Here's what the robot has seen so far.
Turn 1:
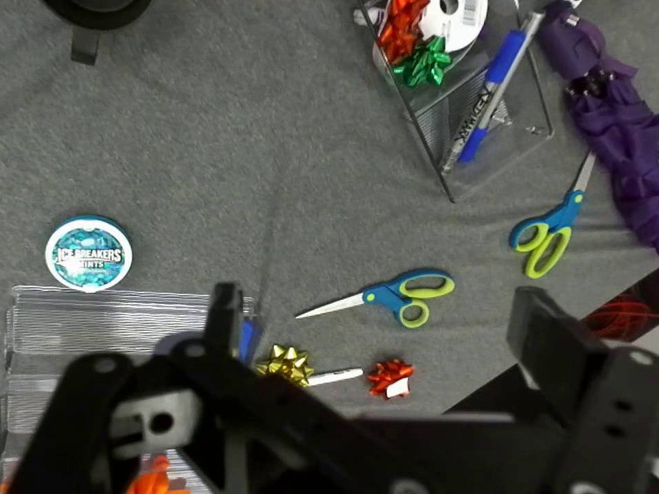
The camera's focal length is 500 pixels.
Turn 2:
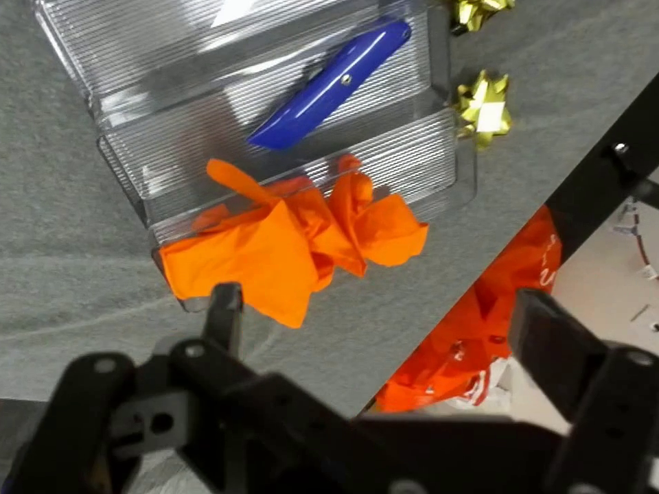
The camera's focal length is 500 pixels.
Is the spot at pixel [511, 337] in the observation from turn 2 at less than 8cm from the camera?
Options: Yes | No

No

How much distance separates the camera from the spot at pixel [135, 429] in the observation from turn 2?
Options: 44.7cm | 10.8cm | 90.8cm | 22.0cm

10.8cm

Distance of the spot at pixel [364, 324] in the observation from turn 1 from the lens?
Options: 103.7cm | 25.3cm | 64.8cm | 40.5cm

64.8cm

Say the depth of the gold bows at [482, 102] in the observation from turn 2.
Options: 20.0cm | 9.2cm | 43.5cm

43.5cm

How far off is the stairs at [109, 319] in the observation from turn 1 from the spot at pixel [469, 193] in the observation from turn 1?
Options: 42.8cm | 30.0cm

42.8cm

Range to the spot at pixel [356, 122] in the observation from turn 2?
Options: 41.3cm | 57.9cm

41.3cm

